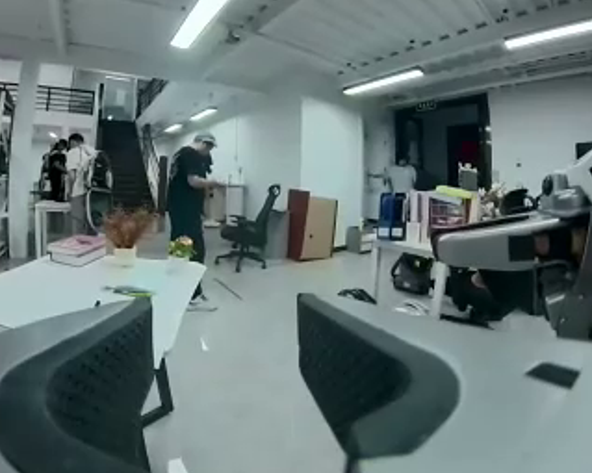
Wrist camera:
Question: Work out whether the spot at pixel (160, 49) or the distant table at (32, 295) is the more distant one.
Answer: The more distant is the spot at pixel (160, 49).

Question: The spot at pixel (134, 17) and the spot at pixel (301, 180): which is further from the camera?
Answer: The more distant is the spot at pixel (301, 180).

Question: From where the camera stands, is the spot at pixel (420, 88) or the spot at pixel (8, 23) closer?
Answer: The spot at pixel (8, 23), it seems.

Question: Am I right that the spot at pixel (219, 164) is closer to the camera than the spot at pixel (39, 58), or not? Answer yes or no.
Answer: No.

